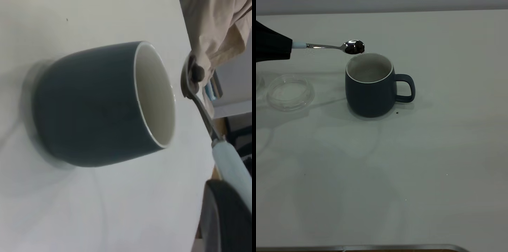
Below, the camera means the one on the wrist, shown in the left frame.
**how wide would u say the grey cup near x=96, y=105 is
Roughly is fine.**
It's about 4 inches across.

**What distance is the grey cup near x=96, y=105 from the camera at? Roughly is fine.**
The grey cup near x=96, y=105 sits about 8 inches away.

